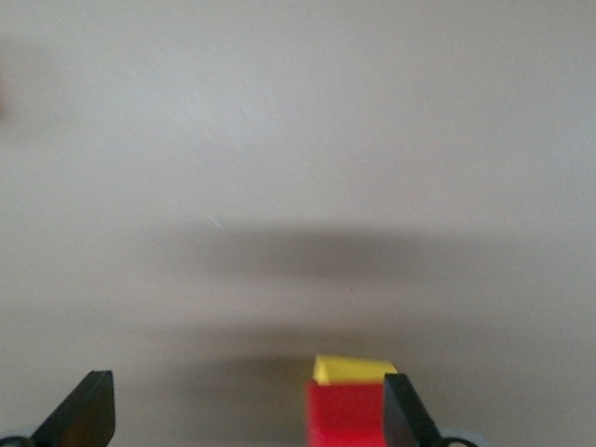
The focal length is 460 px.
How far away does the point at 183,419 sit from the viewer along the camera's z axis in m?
0.30

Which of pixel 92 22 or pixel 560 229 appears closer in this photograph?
pixel 92 22

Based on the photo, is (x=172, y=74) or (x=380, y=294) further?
(x=380, y=294)

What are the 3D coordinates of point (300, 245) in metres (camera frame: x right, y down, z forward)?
(0.001, 0.014, 0.289)

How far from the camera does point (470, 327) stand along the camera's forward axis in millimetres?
301

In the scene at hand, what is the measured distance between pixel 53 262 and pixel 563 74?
13.33 inches

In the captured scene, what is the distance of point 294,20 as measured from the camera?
27.2 centimetres

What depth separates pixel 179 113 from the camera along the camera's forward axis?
27.6 cm

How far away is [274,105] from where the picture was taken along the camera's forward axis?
0.28m

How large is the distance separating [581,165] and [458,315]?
0.397ft

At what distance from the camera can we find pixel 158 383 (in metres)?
0.30

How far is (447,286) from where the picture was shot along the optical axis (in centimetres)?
29.7

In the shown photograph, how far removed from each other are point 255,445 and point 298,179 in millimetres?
177

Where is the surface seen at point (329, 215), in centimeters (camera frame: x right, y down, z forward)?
(2.0, -0.5, 28.8)

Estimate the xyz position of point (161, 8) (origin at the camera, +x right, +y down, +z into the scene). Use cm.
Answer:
(-8.3, -13.0, 26.7)

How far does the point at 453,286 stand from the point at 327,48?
16.8 cm

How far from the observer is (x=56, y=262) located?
0.930ft

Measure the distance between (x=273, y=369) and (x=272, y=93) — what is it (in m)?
0.18

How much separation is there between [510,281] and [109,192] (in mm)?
260

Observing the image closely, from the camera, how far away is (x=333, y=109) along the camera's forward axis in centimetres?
28.0
